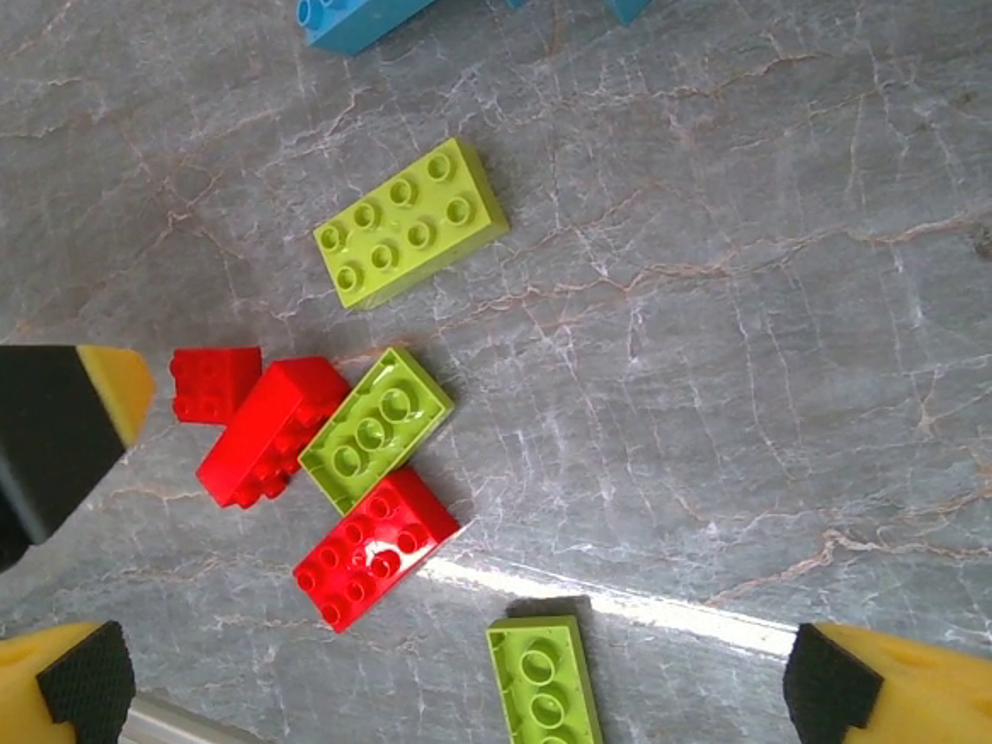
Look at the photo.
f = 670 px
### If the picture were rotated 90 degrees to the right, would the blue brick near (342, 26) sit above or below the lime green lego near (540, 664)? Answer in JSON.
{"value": "above"}

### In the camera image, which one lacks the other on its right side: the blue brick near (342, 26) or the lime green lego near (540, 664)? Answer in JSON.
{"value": "the lime green lego"}

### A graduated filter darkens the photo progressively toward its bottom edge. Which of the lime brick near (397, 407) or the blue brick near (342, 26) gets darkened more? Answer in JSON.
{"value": "the lime brick"}

